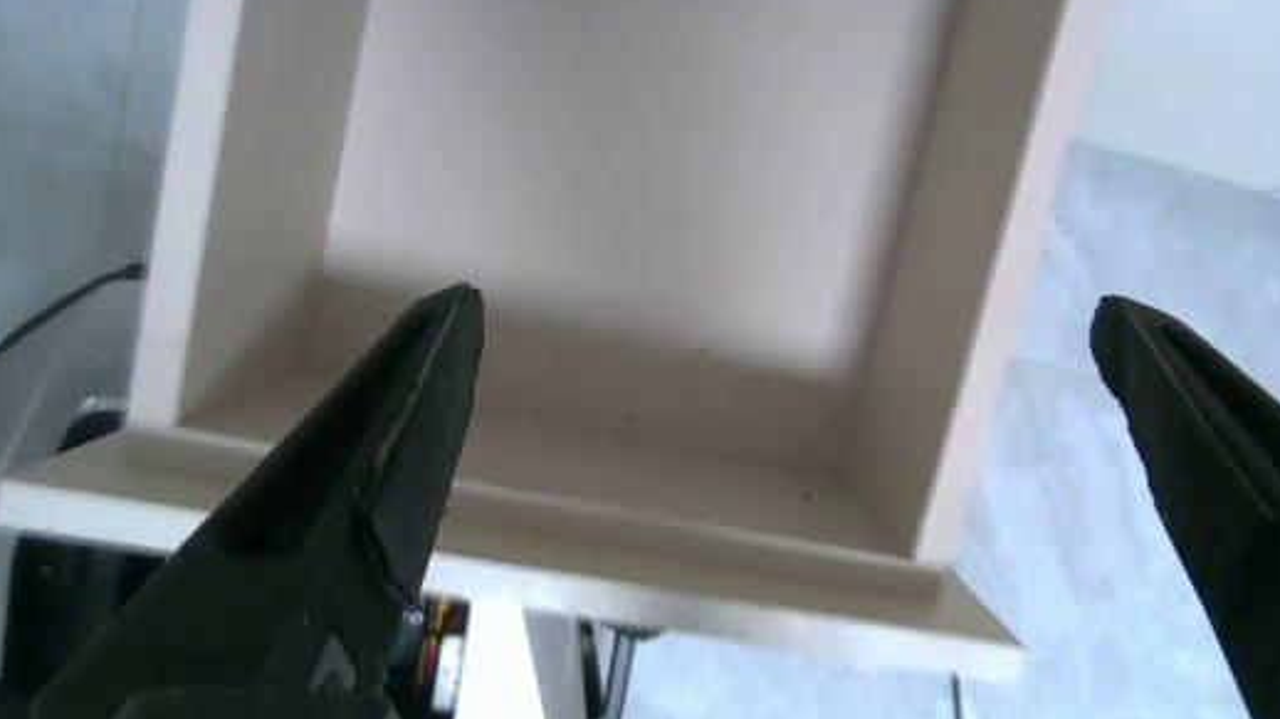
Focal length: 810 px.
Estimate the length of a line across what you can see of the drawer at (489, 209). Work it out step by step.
Real size ~ 36.3 cm
Edge pixels: (167, 164), (1029, 286)
Apparent size = sqrt((1029 - 167)**2 + (286 - 164)**2) = 871 px
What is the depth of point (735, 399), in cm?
48.9
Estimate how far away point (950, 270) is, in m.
0.41
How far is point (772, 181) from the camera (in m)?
0.48
